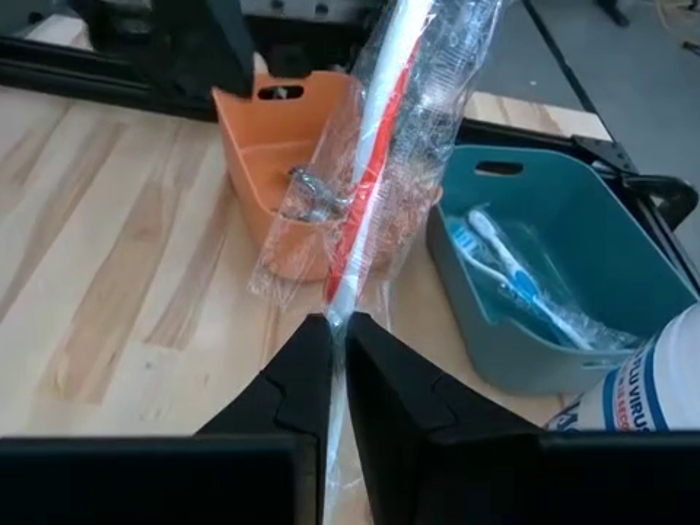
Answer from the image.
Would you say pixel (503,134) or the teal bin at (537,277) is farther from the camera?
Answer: Pixel (503,134) lies farther out.
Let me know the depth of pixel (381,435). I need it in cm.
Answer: I'd estimate 7.9 centimeters.
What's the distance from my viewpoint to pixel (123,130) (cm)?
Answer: It's about 46.0 centimeters away.
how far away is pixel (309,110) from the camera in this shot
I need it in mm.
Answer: It's roughly 465 millimeters from the lens.
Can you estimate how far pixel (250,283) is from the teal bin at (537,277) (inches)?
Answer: Best guess: 9.7 inches.
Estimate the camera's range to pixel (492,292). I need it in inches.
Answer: Maybe 15.7 inches.
